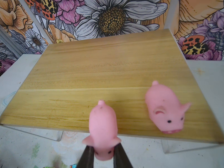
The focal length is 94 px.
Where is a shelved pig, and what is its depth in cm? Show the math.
Position in the image: (163, 108)
Edges: (155, 125), (174, 93)
Span in the image = √((174 - 155)² + (125 - 93)²) = 37 px
Real span ≈ 3.5 cm
Distance = focal length × real span / span in the image = 94 × 3.5 / 37 = 8.9 cm
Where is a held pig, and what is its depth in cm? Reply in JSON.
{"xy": [102, 123], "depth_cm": 8.5}
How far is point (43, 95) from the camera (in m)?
0.159
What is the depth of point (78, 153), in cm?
24.9
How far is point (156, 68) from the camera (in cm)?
14.6
